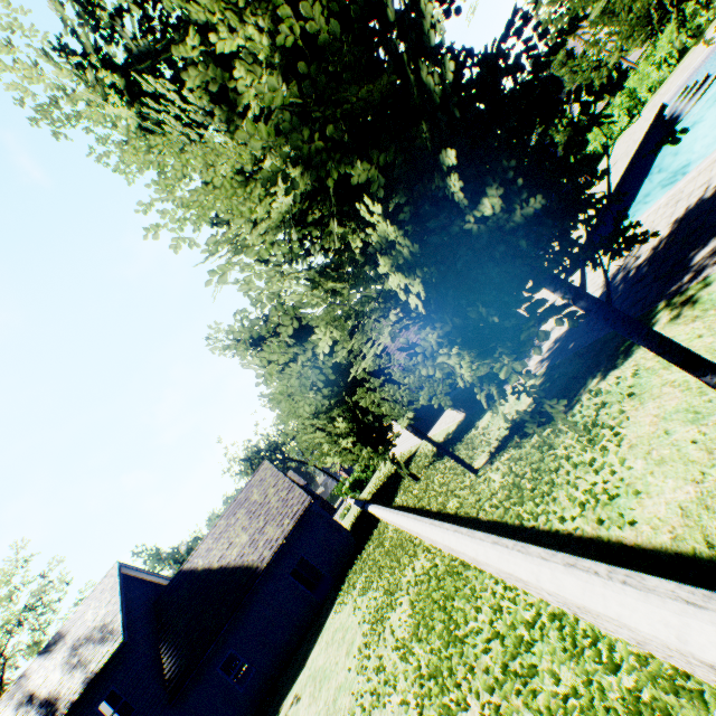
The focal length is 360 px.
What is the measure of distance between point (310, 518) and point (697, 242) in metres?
19.2

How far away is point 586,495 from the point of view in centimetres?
493

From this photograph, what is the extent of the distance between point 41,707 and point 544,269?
91.9 ft

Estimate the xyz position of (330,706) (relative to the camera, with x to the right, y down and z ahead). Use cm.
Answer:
(-66, 841, 864)

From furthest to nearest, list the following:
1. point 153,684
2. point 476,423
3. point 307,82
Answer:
point 153,684 > point 476,423 > point 307,82

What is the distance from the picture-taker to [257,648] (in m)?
17.4

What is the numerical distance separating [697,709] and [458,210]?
3.90 meters

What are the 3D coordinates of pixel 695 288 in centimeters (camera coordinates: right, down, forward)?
(534, -111, 567)

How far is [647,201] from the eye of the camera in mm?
16312

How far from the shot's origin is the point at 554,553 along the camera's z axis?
3.52 m

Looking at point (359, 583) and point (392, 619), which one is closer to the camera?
point (392, 619)

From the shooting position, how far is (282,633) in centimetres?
1772

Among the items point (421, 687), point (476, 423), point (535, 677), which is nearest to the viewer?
point (535, 677)

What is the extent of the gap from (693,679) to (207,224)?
4.73 metres

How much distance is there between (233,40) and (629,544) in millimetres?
5621

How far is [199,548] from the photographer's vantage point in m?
22.9

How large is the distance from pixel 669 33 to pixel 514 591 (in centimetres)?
3258

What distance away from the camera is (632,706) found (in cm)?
278

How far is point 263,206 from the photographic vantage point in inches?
103

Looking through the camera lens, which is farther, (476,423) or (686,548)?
(476,423)

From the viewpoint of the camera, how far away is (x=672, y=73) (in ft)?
72.7

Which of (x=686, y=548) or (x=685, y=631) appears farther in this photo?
(x=686, y=548)

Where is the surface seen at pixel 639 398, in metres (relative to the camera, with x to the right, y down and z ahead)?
(4.10, 0.59, 5.21)
